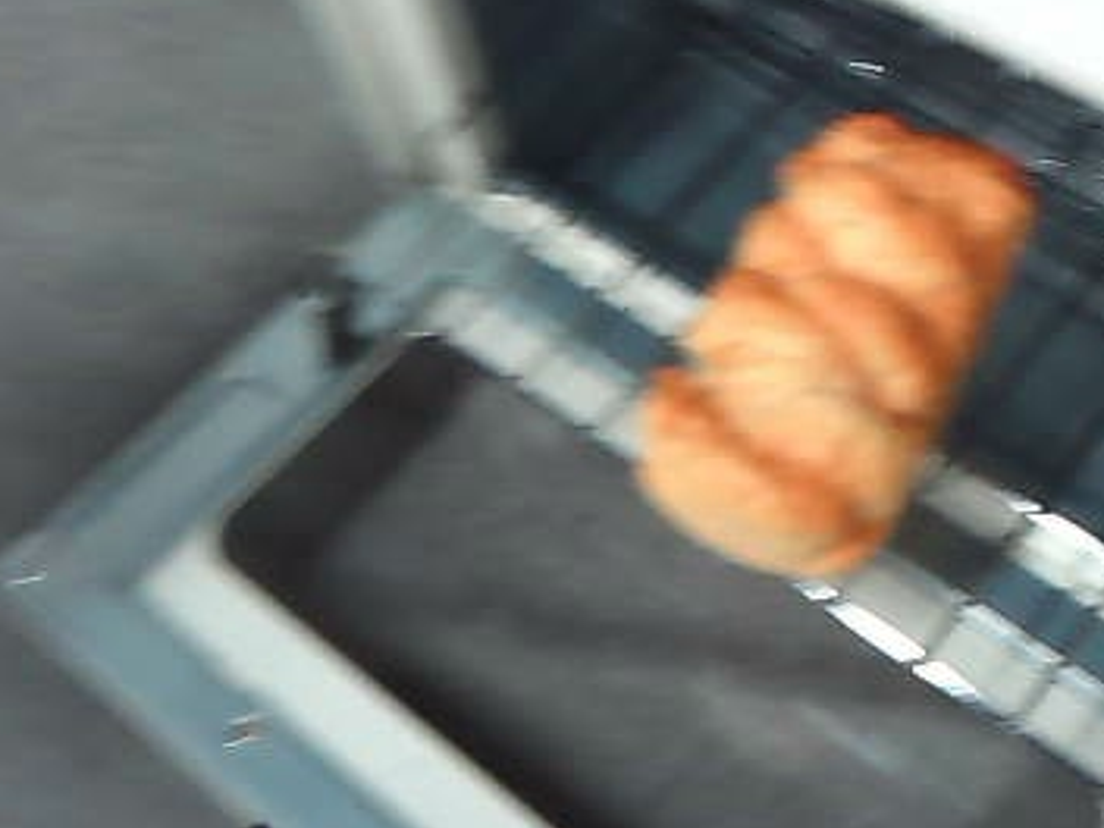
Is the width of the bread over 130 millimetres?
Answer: no
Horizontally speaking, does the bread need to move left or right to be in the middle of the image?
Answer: left
